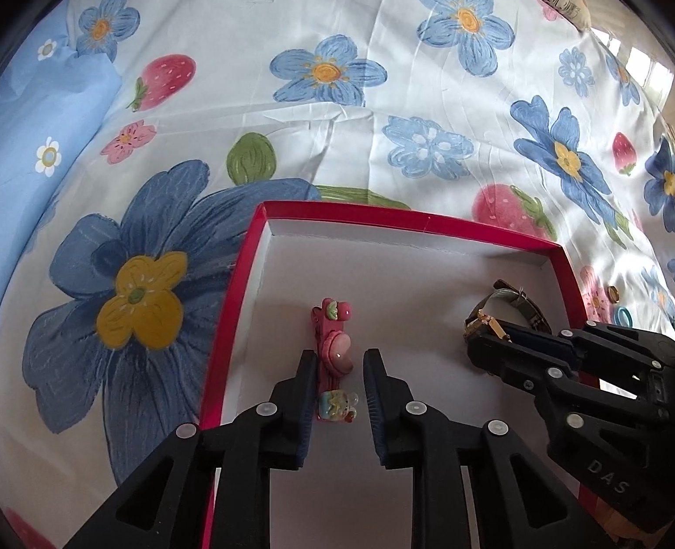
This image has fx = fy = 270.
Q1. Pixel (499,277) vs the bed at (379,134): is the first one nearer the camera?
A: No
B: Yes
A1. B

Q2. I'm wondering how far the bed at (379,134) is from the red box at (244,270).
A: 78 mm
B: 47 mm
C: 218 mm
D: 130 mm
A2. C

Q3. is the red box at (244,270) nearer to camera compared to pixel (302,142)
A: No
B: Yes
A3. B

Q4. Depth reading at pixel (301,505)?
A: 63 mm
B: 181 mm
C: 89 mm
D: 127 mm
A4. C

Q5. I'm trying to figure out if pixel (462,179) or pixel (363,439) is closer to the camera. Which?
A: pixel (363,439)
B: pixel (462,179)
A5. A

